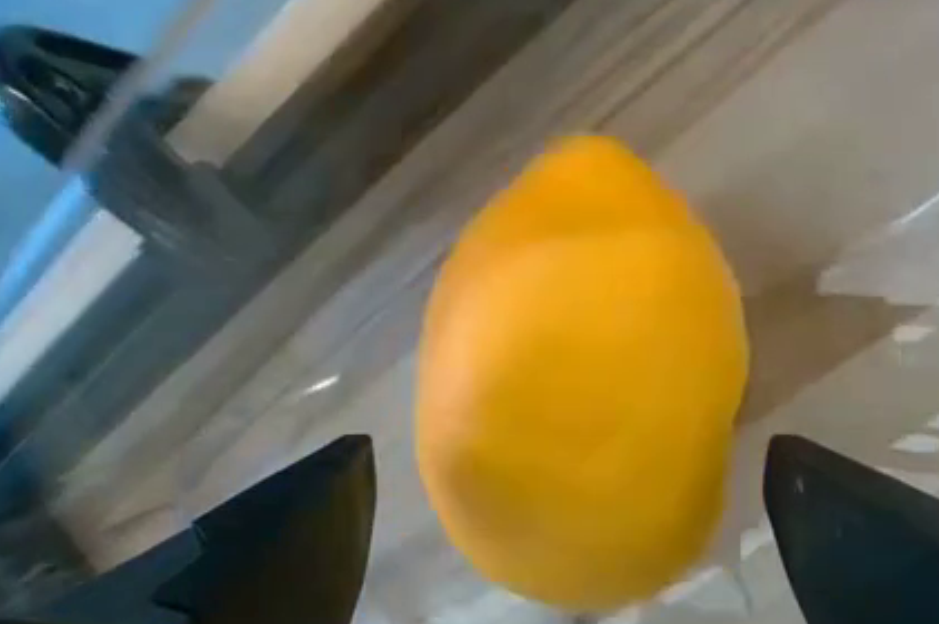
- fingertips → the round yellow-orange lemon-shaped fruit: 0.015 m
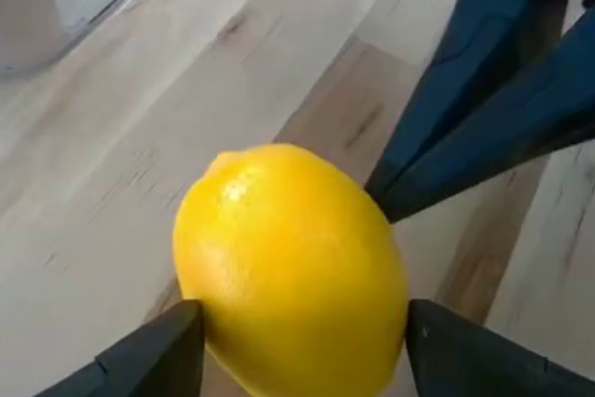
- fingertips → the lemon: 0.020 m
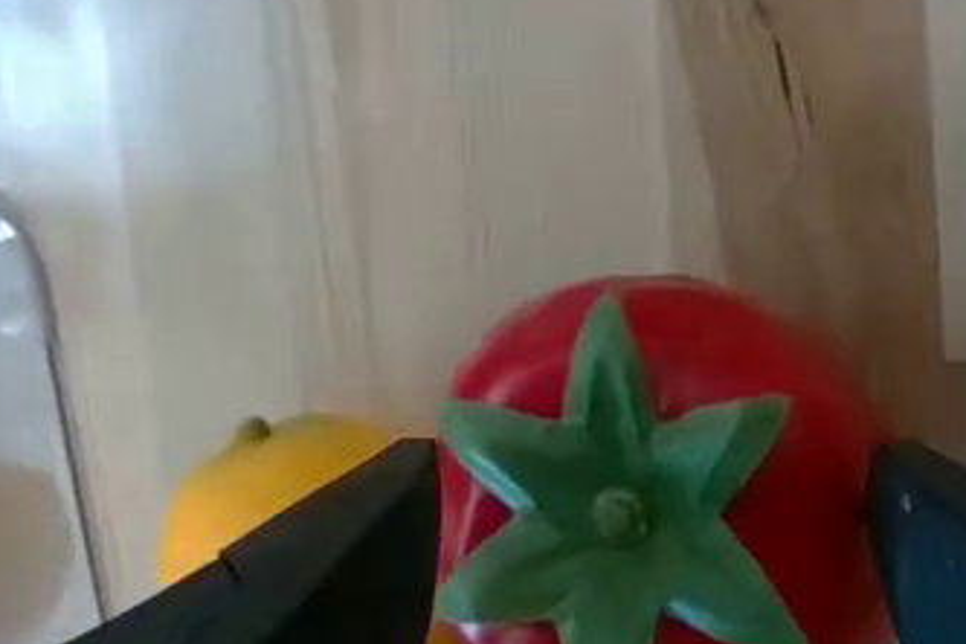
- fingertips → the round yellow-orange lemon-shaped fruit @ (279, 459): 0.079 m
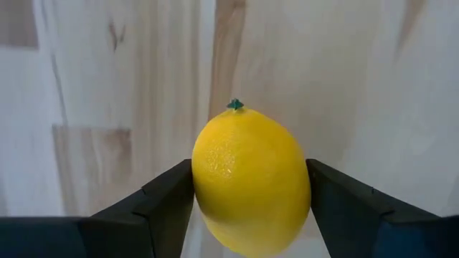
- fingertips → the lemon: 0.027 m
